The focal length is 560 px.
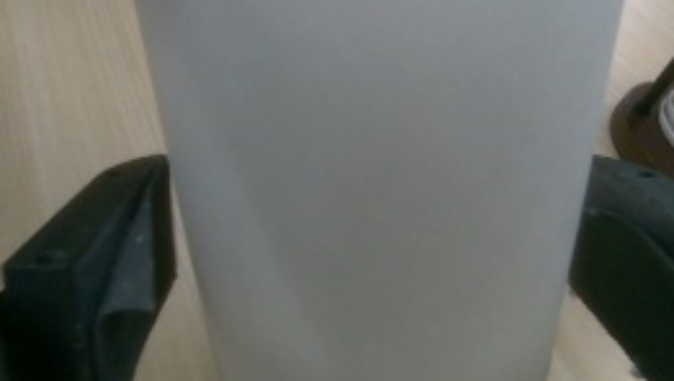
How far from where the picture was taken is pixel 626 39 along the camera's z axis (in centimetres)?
33.4

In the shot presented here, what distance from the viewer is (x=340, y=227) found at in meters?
0.061

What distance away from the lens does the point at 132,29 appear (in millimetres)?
219

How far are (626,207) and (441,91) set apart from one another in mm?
40

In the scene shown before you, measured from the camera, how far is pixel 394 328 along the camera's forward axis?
6.9 centimetres

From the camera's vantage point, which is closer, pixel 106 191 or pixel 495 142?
pixel 495 142

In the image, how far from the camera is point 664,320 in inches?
2.77

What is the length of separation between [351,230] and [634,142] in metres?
0.224

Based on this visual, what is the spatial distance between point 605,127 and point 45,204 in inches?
9.29

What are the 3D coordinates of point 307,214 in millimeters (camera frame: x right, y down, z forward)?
(-3, 3, 60)

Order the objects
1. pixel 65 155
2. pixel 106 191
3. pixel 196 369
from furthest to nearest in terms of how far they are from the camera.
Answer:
1. pixel 65 155
2. pixel 196 369
3. pixel 106 191

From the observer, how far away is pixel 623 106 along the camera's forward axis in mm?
261

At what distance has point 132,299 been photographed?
0.071 metres

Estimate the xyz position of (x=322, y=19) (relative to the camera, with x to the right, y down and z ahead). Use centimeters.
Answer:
(-0.1, -1.5, 5.0)

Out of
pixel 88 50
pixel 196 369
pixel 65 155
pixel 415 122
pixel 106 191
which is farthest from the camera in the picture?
pixel 88 50

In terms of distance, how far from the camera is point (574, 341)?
17.7cm

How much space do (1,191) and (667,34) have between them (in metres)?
0.380

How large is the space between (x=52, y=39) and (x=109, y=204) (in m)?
0.160

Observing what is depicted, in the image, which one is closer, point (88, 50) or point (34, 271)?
point (34, 271)

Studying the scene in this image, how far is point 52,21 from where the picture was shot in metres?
0.209

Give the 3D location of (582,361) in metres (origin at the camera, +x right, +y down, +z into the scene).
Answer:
(0.073, 0.051, 0.173)

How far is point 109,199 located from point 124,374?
0.074ft

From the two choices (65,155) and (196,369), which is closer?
(196,369)
